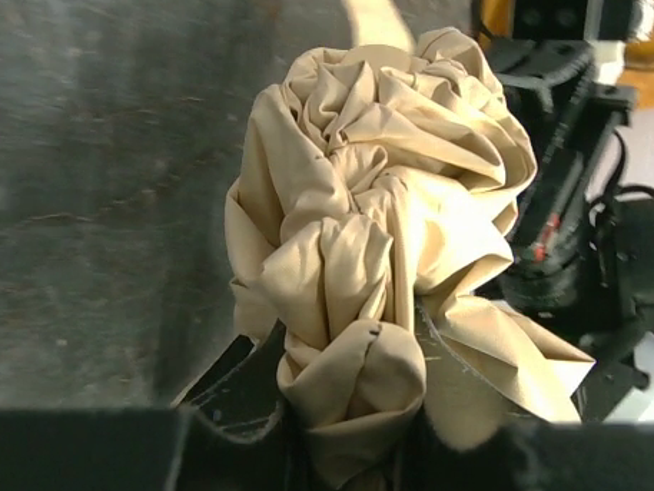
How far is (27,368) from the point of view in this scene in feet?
0.44

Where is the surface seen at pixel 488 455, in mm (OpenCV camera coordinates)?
(12, 16, 41)

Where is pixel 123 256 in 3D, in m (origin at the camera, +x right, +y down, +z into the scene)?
(-0.055, 0.003, 0.157)

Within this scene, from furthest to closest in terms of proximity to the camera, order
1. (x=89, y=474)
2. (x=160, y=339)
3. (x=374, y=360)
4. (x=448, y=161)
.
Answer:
1. (x=160, y=339)
2. (x=448, y=161)
3. (x=374, y=360)
4. (x=89, y=474)

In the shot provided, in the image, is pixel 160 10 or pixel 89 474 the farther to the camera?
pixel 160 10

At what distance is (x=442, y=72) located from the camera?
0.11m

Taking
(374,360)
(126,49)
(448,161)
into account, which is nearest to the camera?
(374,360)

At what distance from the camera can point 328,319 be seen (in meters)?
0.09

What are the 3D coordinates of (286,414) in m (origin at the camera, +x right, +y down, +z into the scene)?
(-0.005, 0.023, 0.076)

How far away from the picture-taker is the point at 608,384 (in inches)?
11.99

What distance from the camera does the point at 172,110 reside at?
6.52 inches

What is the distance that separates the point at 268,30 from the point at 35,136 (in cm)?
10.7

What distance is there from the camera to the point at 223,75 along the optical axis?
0.612ft

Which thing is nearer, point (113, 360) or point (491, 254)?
point (491, 254)

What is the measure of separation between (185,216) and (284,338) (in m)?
0.08

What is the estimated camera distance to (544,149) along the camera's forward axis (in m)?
0.22

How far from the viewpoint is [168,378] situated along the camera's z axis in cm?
18.4

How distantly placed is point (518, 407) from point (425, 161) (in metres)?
0.05

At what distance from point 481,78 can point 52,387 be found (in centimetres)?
12.4

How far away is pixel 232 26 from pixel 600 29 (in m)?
0.18

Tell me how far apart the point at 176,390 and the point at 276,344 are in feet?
0.31

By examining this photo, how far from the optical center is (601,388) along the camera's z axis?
30.5 centimetres
